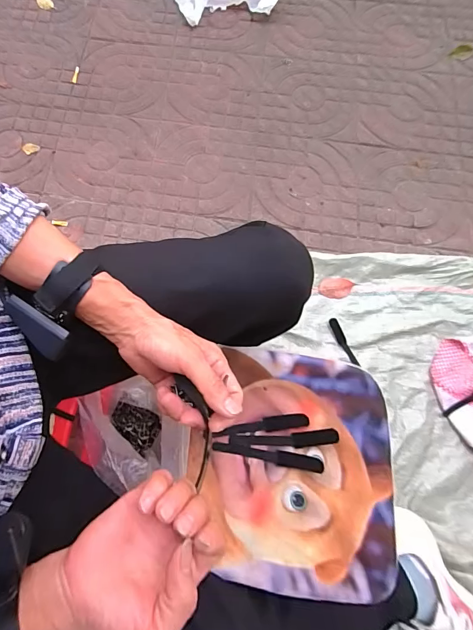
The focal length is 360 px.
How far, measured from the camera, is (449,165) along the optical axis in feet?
3.070

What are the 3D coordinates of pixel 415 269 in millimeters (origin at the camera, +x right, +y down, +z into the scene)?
(371, -118, 860)

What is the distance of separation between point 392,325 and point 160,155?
2.098 feet

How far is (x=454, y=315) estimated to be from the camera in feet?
2.850

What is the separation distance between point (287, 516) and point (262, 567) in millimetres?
59

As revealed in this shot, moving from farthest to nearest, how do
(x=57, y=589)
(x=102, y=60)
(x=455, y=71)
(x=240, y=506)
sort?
(x=455, y=71) → (x=102, y=60) → (x=240, y=506) → (x=57, y=589)

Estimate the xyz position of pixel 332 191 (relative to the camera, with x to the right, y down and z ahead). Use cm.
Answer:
(22.1, -30.7, 87.3)

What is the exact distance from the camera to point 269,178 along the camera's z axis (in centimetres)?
84.5

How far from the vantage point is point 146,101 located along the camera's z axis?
819 mm

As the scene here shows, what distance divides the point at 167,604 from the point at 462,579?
26.36 inches

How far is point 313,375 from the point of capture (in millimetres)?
537

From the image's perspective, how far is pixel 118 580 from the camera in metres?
0.277

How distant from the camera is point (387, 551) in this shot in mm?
524

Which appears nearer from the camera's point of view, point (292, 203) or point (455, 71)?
point (292, 203)

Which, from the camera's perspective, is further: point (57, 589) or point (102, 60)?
point (102, 60)

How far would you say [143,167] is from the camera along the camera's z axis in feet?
2.612

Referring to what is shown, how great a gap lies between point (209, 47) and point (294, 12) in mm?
288

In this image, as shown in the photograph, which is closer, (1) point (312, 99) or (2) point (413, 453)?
(2) point (413, 453)

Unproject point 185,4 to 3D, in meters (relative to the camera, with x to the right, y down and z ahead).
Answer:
(-0.139, -0.887, 0.847)

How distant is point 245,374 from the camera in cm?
52.4

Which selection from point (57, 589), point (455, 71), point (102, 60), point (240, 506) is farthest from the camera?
point (455, 71)

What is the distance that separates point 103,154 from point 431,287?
80.5 cm

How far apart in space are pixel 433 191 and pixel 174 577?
950 millimetres
